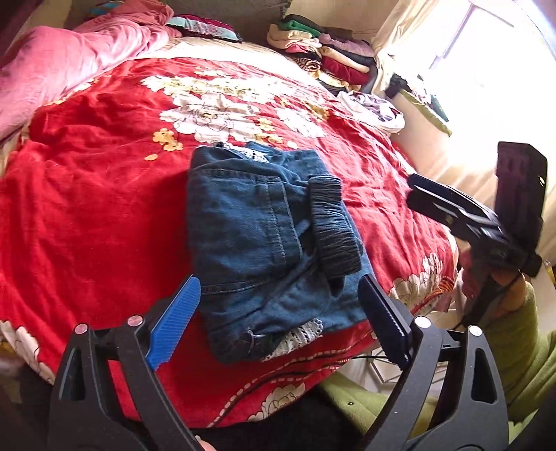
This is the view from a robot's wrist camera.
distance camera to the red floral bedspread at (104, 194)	15.8 cm
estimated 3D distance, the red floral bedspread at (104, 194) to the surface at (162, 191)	6.4 cm
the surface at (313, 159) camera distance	28.0 cm
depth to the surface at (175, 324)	7.9 cm
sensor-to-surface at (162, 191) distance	18.9 cm
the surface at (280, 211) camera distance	17.1 cm
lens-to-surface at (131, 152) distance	20.2 cm
